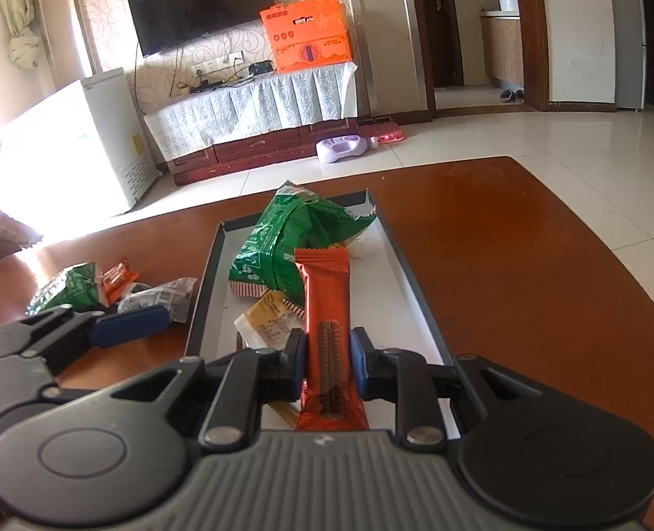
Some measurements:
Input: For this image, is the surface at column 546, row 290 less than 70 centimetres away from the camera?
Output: Yep.
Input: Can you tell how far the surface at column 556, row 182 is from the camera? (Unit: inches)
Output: 50.5 inches.
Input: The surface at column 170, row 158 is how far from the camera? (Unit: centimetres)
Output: 191.3 centimetres.
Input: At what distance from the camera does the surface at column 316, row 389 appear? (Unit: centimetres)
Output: 11.6 centimetres.
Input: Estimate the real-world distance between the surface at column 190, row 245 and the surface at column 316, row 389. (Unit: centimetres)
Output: 37.6 centimetres.
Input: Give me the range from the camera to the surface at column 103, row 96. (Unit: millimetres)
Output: 1573 millimetres.
